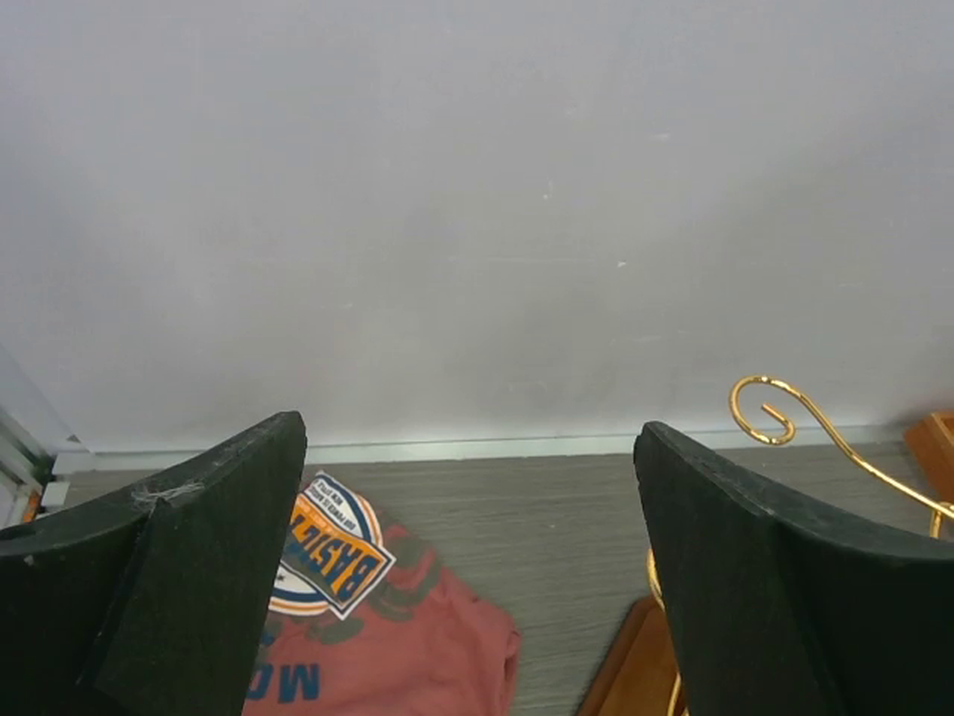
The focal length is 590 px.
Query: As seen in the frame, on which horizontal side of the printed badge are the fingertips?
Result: right
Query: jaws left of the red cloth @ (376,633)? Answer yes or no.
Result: no
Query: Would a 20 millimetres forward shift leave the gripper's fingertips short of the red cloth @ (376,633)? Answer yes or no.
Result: yes
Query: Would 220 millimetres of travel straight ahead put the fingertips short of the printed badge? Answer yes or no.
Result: no
